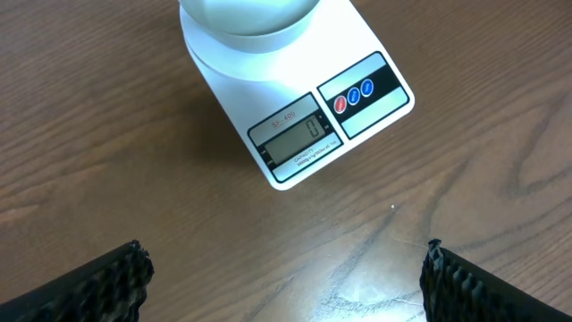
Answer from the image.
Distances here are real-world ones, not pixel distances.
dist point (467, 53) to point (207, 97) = 257 millimeters
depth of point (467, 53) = 281 millimeters
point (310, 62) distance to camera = 257 millimeters
